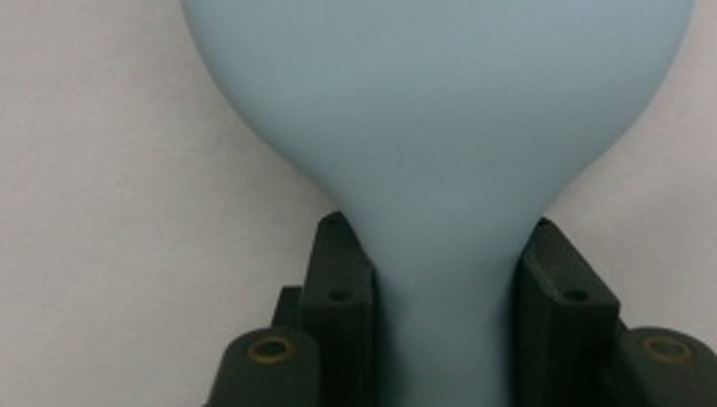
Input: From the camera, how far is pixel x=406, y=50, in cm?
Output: About 6.6 centimeters from the camera.
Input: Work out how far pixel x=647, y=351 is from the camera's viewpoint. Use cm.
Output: Pixel x=647, y=351 sits about 6.5 centimeters away.
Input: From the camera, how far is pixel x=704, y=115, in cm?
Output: Estimated at 11.7 centimeters.
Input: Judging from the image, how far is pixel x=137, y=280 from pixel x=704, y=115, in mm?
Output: Around 120 millimeters, point to point.
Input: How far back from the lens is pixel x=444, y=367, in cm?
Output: Around 7.8 centimeters.
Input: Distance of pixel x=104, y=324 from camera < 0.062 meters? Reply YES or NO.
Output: NO
